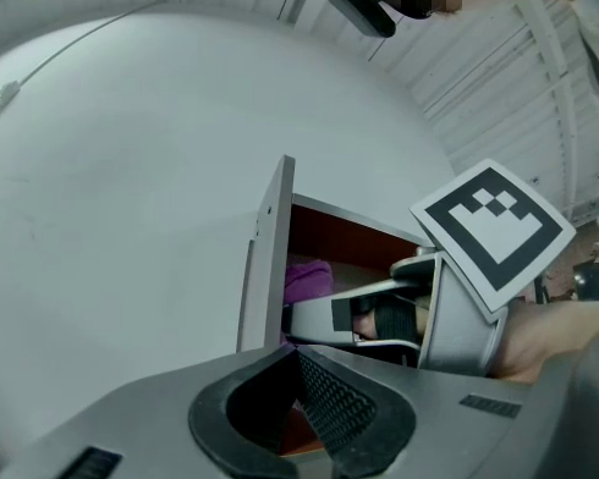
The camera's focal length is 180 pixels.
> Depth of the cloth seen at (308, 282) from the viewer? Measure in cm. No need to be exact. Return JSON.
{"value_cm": 16}
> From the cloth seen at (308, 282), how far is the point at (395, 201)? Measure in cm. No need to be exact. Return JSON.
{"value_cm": 41}
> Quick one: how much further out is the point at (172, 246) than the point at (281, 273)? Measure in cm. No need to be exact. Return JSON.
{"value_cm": 10}
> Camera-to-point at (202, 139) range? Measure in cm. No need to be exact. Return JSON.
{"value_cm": 30}
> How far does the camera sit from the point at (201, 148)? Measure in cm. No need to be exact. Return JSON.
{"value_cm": 29}
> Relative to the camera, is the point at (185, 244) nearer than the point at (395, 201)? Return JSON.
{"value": true}
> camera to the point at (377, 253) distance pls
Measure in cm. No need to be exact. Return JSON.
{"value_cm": 26}
